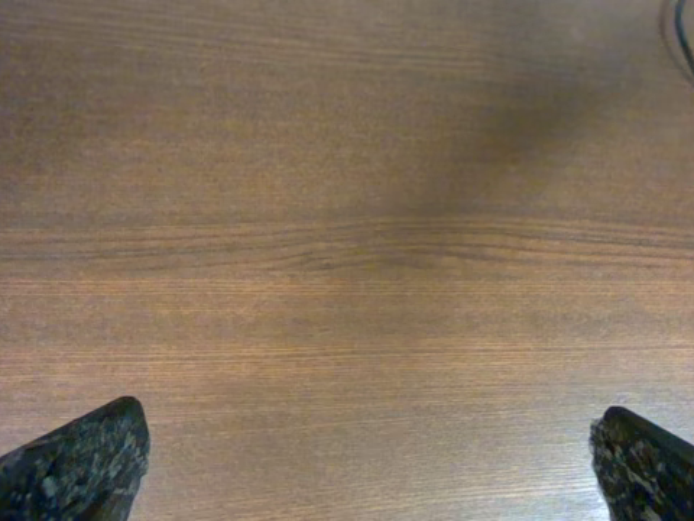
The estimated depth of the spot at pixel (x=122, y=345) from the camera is 32 cm.
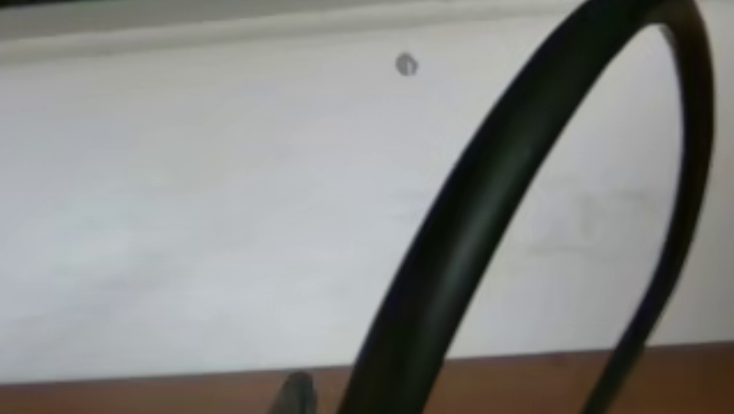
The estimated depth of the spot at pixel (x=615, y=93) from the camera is 61 cm.
